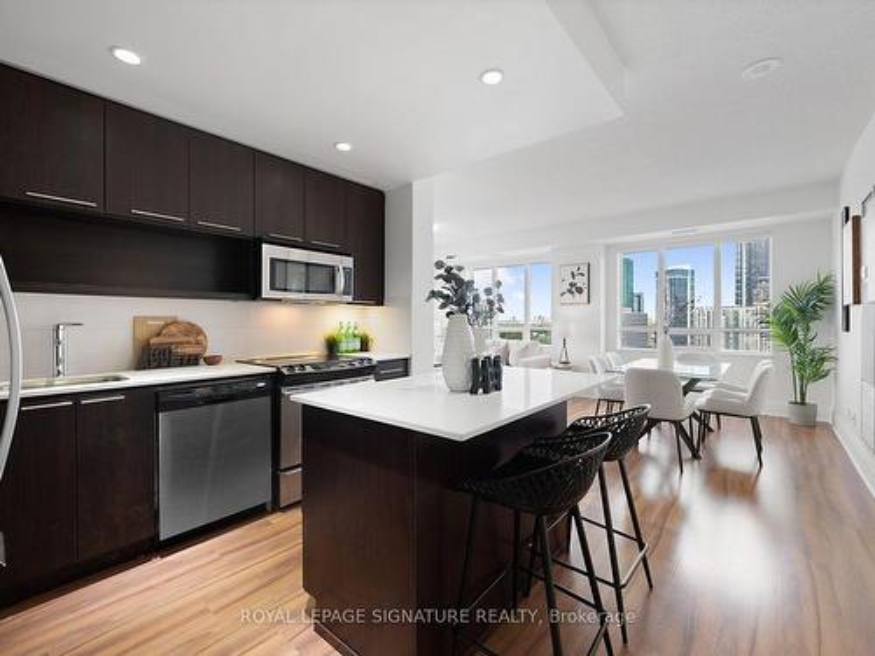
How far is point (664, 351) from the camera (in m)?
4.270
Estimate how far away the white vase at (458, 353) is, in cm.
194.9
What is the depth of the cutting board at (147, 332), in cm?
277.1
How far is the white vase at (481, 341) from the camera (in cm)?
212.6
